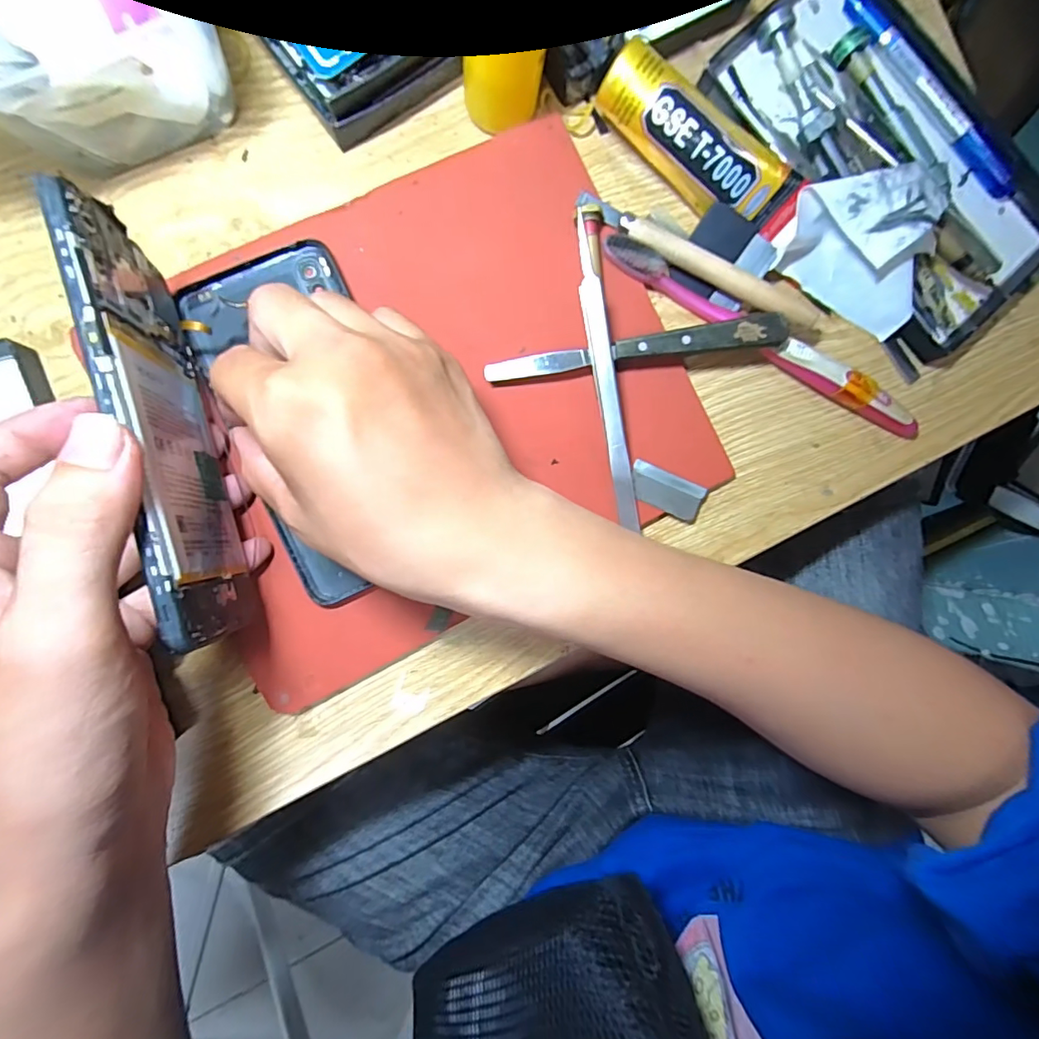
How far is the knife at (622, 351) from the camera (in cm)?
25.1
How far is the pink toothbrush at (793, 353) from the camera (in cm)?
26.3
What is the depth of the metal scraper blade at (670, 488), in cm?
26.3
